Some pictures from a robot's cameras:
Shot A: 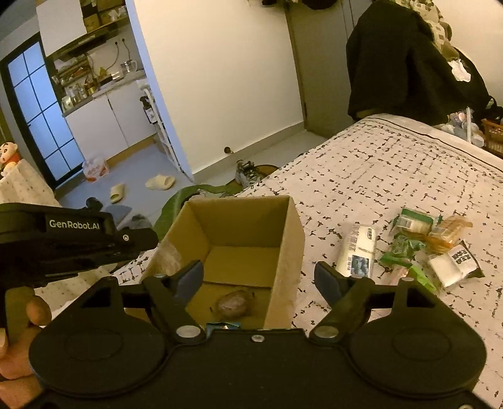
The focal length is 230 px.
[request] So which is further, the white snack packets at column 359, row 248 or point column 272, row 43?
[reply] point column 272, row 43
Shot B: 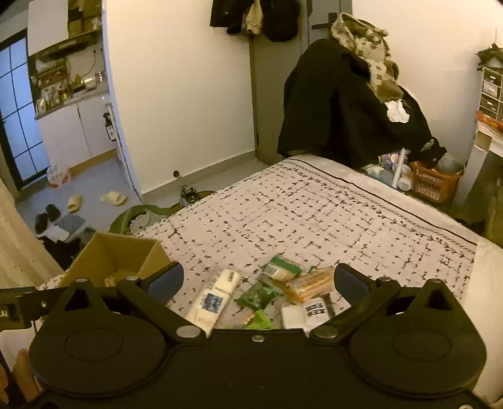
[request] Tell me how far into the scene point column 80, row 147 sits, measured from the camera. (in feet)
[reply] 6.1
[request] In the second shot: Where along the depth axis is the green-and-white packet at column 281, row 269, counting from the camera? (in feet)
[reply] 1.2
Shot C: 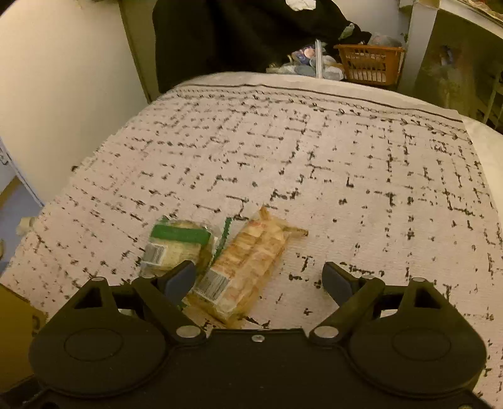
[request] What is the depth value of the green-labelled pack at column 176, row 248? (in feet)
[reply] 0.6
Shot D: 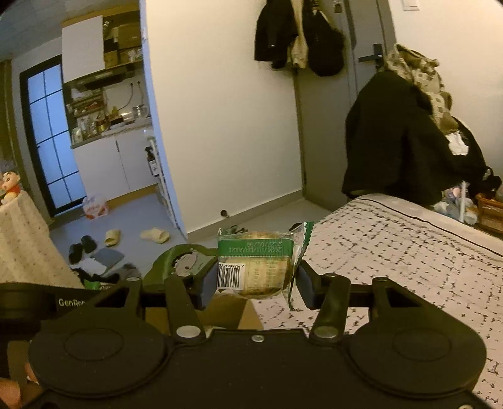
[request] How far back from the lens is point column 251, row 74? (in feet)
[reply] 4.2
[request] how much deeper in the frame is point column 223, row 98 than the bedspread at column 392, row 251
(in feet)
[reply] 2.7
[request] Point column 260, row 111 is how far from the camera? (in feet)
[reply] 4.6
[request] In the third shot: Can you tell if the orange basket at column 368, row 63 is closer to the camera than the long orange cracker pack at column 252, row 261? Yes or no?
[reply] no
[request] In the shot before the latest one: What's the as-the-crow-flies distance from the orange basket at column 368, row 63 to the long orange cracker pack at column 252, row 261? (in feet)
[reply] 1.4
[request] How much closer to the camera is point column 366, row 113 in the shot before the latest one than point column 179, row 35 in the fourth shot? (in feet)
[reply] 2.2
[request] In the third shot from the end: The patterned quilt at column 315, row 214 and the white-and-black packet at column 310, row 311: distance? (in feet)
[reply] 0.8
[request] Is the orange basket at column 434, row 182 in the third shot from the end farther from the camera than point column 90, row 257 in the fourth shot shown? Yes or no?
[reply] no
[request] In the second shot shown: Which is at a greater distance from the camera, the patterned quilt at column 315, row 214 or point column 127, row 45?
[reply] point column 127, row 45
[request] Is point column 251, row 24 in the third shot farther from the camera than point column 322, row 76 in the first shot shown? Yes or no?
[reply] no
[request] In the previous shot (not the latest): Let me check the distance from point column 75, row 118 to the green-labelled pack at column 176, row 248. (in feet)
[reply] 4.2
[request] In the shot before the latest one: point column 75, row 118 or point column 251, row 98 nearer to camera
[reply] point column 251, row 98
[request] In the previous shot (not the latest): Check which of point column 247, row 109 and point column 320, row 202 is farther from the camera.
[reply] point column 247, row 109
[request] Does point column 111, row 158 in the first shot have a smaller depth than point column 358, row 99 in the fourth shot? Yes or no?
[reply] no
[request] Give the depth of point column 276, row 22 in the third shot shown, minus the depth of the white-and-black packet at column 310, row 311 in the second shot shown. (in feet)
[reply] 0.4
